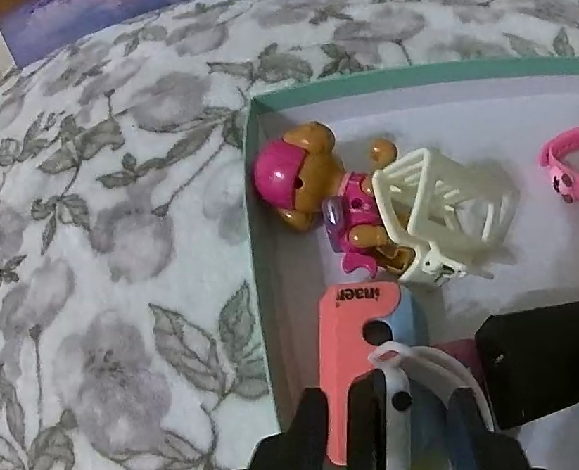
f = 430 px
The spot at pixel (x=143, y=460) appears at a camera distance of 17.0 centimeters.
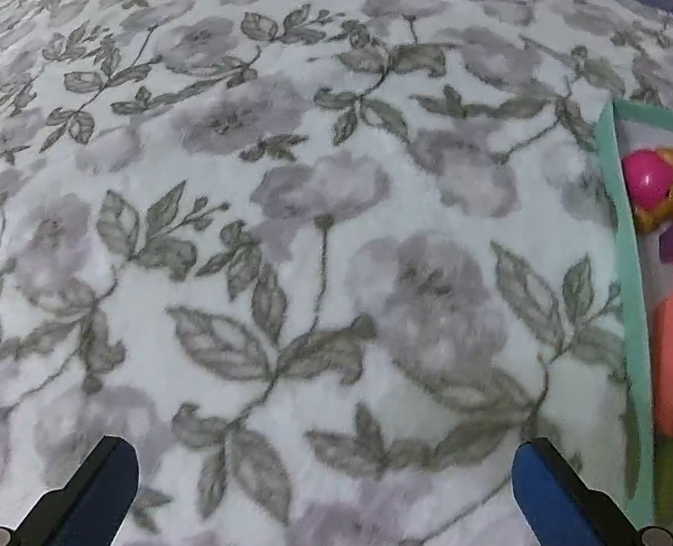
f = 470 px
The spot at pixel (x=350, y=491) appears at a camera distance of 17.2 centimeters.
